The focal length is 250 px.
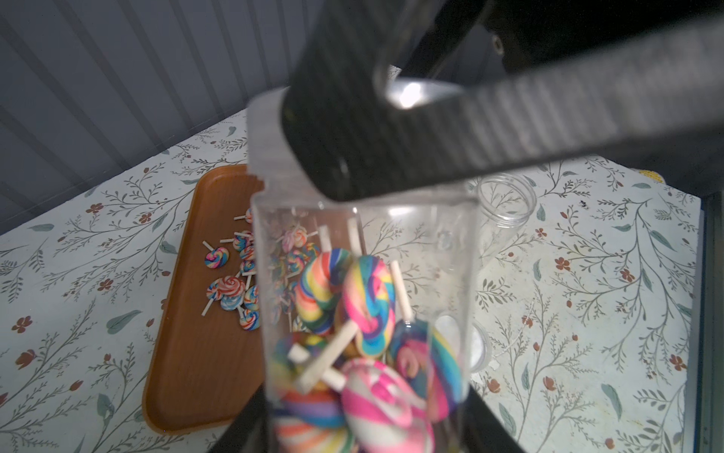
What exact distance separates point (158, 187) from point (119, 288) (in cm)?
14.6

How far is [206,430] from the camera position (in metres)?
0.225

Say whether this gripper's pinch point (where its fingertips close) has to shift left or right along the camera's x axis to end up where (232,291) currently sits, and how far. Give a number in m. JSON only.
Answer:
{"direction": "left", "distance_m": 0.144}

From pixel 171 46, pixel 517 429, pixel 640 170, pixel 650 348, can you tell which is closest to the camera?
pixel 517 429

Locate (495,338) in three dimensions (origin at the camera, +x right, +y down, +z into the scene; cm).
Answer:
(14.6, 11.5, 27.8)

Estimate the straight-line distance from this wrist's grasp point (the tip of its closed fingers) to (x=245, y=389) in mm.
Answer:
206

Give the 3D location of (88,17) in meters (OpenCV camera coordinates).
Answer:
(-0.317, -0.227, 0.294)

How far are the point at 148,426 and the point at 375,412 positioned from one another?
0.291 m

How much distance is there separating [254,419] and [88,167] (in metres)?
0.489

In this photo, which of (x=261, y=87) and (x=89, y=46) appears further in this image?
(x=261, y=87)

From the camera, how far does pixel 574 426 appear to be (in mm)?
237

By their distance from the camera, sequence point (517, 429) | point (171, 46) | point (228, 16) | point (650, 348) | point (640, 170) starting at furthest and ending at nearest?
point (640, 170)
point (228, 16)
point (171, 46)
point (650, 348)
point (517, 429)

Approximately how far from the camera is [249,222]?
339 mm

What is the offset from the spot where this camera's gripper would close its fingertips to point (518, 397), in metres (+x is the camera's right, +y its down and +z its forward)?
(0.154, 0.107, 0.153)

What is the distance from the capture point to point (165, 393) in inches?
9.29

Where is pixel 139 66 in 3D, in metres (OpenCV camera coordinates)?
(-0.306, -0.205, 0.349)

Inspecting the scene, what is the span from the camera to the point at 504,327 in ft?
0.933

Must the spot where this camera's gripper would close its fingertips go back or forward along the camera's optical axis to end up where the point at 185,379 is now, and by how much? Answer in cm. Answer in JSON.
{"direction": "forward", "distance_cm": 14.7}

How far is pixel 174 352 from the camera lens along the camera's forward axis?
25.4cm

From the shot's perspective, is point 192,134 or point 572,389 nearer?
point 572,389

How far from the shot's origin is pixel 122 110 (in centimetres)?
35.8

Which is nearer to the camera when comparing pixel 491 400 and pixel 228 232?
pixel 491 400

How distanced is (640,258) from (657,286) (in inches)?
1.44

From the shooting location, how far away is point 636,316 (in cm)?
29.5

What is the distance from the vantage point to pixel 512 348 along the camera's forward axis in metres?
0.272

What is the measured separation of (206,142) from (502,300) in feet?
1.632

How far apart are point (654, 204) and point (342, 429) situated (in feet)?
1.852
